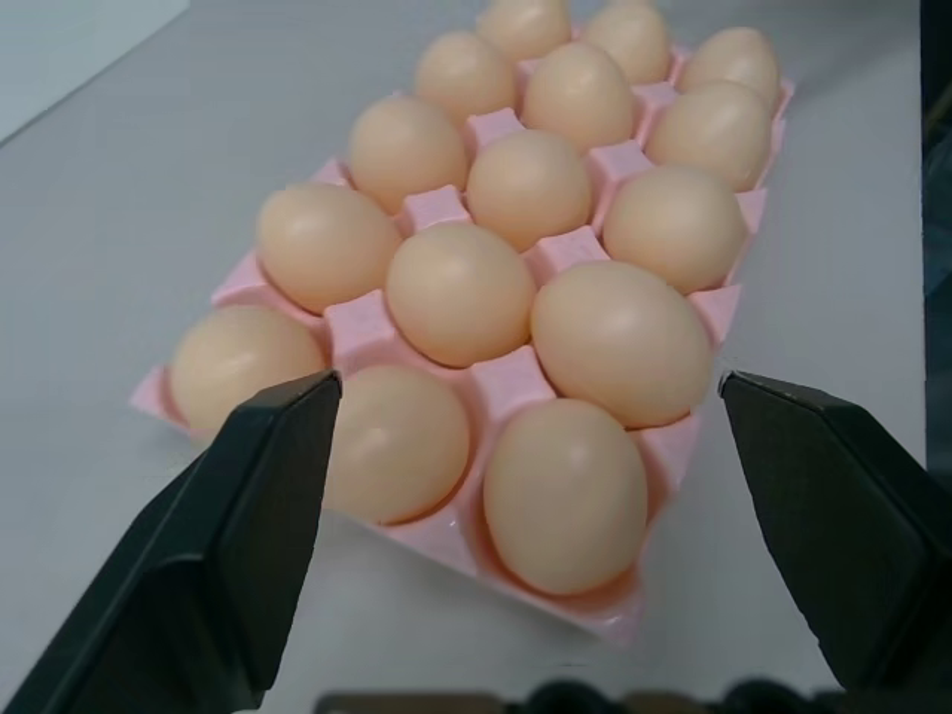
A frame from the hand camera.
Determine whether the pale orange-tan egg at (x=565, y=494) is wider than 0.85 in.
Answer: yes
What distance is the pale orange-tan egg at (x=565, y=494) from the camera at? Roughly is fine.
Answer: about 5 in
